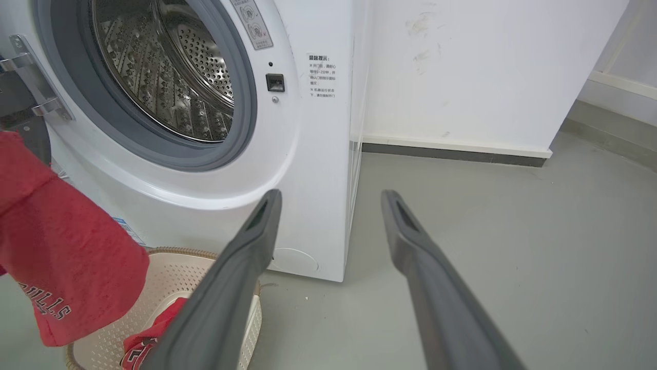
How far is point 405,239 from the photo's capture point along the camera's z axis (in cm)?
8.6

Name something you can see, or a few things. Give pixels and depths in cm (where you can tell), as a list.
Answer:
- jersey (61, 256)
- basket (175, 266): 54.8 cm

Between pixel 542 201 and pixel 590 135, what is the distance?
575 millimetres

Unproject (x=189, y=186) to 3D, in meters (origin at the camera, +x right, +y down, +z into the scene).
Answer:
(-0.267, 0.010, 0.490)

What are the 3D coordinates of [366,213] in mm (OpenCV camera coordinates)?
(127, 101, 791)

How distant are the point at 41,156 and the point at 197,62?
470 mm

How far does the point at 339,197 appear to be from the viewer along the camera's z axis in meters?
0.406

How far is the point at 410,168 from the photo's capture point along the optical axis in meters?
0.953

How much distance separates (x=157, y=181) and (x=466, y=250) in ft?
2.517

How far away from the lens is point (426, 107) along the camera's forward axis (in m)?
0.881

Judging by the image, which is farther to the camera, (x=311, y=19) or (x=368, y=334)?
(x=368, y=334)

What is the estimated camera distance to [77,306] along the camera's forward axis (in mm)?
264

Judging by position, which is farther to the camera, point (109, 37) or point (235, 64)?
point (109, 37)

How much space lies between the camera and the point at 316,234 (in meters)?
0.483

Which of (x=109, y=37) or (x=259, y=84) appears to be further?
(x=109, y=37)

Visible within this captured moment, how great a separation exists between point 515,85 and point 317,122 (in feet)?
2.590

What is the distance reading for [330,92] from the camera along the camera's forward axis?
296mm

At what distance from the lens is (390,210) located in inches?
3.90
